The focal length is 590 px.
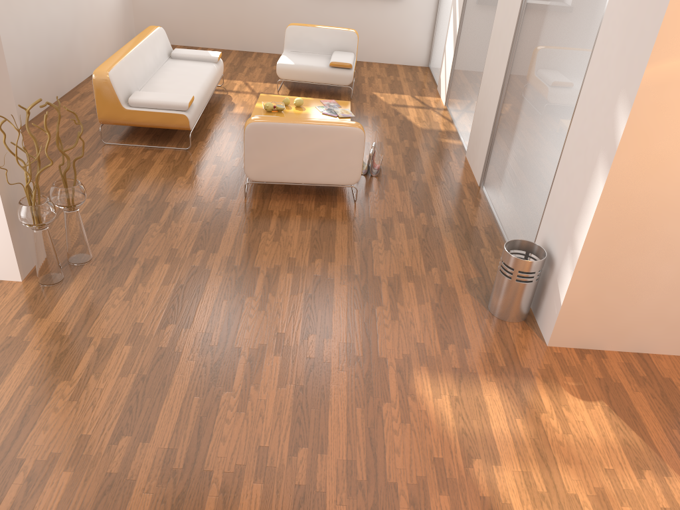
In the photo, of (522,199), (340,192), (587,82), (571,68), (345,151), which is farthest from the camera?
(340,192)

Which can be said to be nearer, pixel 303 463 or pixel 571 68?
pixel 303 463

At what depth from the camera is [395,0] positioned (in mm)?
8209

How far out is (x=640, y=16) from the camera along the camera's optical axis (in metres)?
2.67

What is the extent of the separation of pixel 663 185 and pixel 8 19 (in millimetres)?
5368

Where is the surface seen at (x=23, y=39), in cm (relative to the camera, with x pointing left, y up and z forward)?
(294, 200, 548)

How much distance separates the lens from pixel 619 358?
3405 mm

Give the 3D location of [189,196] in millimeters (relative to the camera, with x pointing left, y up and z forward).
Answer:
(1187, 459, 4649)

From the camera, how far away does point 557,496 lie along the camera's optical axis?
258 cm

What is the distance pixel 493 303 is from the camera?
12.0ft

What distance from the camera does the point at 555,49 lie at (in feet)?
12.2

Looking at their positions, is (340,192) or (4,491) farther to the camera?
(340,192)

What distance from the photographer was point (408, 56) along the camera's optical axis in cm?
861

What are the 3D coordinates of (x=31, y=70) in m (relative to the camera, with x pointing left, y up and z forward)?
(2.97, 1.78, 5.66)

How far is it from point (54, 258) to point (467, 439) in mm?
2555

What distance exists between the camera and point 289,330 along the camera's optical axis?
3378 mm

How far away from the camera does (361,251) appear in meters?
4.17

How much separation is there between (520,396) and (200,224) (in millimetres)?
2497

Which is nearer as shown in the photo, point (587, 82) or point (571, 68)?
point (587, 82)

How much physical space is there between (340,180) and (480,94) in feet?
5.83

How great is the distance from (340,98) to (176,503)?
5543mm

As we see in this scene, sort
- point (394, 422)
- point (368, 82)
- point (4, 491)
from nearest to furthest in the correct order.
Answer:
point (4, 491) → point (394, 422) → point (368, 82)

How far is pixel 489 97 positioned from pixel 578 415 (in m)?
3.06
